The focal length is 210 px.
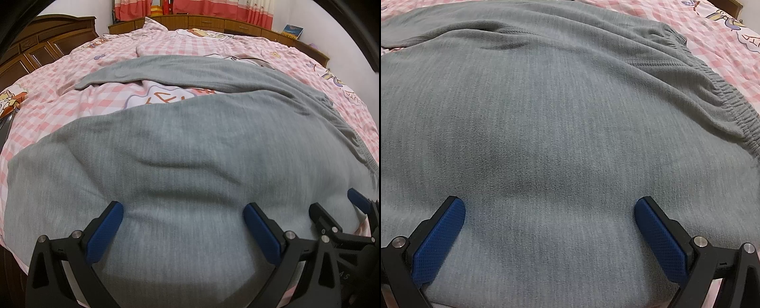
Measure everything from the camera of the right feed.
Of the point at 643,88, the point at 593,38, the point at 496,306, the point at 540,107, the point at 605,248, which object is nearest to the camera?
the point at 496,306

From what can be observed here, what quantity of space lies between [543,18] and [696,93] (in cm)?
16.9

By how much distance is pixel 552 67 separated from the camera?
0.428 ft

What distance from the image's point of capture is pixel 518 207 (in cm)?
9.5

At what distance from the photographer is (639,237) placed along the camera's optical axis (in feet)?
0.317

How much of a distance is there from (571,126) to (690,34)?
13.57 inches

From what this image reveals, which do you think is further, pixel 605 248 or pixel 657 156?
pixel 657 156

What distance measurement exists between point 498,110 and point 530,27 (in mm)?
117

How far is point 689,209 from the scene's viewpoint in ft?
0.346

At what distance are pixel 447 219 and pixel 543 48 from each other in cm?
12.9

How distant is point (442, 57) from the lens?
4.72 inches

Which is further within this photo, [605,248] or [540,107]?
[540,107]

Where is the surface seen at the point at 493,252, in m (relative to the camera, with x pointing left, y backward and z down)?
(0.035, -0.085, 0.048)

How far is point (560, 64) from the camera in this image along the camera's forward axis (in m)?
0.133

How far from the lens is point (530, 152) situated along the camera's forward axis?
0.337 feet

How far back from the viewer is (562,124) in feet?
0.371

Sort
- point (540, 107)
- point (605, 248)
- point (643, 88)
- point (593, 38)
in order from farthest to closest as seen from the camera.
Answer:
point (593, 38), point (643, 88), point (540, 107), point (605, 248)

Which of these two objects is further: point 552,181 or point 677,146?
point 677,146

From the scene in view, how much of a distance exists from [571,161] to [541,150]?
0.017 meters

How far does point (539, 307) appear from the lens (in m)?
0.073

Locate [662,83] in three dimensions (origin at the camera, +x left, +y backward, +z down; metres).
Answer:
(-0.071, -0.139, -0.052)

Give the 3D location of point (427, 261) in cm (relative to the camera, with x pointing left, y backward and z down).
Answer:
(5.5, -5.8, 4.4)

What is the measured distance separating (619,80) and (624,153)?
0.058 meters
